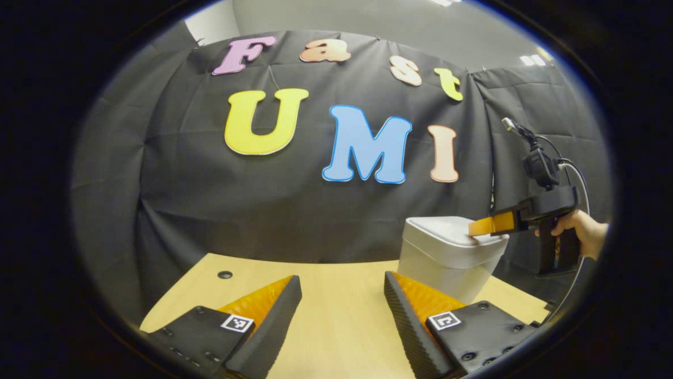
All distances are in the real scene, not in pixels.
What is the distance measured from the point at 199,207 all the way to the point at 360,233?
64.6cm

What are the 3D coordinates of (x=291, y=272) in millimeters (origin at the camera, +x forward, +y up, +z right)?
(593, -347, -167)

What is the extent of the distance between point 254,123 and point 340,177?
38.4cm

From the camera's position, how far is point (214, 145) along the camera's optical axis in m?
0.540

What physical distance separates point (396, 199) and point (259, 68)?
2.734ft

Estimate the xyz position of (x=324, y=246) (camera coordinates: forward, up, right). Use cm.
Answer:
(67.7, -24.9, -4.7)

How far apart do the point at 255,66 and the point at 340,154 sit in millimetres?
556

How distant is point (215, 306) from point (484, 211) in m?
1.349

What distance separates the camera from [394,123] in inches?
25.94

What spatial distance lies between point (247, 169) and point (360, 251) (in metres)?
0.563

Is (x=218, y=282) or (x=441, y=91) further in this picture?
(x=441, y=91)

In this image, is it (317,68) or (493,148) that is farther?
(493,148)

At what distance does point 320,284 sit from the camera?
542 mm

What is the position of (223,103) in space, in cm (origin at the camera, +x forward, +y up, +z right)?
(52.2, 36.9, -42.8)

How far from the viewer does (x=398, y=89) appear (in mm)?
648

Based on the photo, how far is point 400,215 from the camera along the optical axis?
720 millimetres

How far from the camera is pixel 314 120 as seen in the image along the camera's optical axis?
0.606m

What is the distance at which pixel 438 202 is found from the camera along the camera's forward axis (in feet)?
2.467

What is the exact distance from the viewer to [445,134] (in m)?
0.715

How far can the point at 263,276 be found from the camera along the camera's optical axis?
1.756 ft
